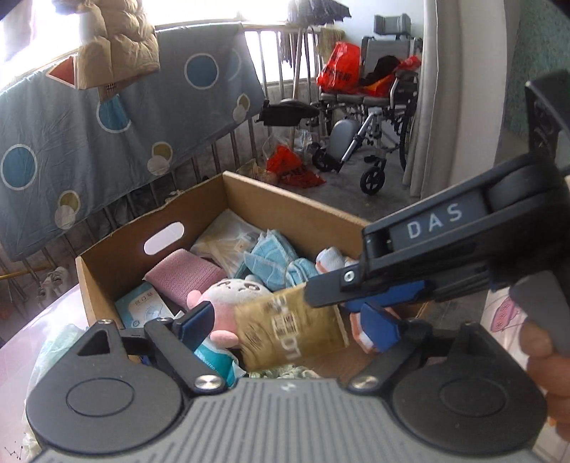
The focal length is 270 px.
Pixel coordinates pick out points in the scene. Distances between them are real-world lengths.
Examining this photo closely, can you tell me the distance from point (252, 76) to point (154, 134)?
70.7cm

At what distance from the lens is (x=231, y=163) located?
5.430 ft

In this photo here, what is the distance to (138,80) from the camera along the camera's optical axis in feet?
2.96

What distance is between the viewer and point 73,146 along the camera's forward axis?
2.937ft

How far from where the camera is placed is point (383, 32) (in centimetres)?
135.3

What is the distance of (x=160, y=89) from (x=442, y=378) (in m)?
1.49

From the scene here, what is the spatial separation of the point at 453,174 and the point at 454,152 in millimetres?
124

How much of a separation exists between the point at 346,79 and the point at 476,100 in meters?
0.71

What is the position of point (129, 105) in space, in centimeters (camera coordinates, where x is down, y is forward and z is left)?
(-67.9, 101.2, 78.4)

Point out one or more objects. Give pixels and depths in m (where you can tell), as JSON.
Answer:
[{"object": "box", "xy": [292, 201], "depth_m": 0.333}, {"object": "pale plastic bag", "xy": [53, 349]}, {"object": "pink cloth", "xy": [184, 272], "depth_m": 0.365}, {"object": "gold pack", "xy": [290, 329]}]

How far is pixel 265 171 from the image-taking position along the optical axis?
5.040 ft

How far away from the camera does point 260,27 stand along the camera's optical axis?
4.199ft

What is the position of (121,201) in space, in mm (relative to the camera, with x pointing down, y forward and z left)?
(-230, 1241, 919)

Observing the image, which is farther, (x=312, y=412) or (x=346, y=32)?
(x=346, y=32)

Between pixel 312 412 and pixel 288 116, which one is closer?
pixel 312 412

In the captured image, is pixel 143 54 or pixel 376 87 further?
pixel 376 87

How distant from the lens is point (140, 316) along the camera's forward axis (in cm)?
32.2

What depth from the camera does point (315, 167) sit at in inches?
65.38
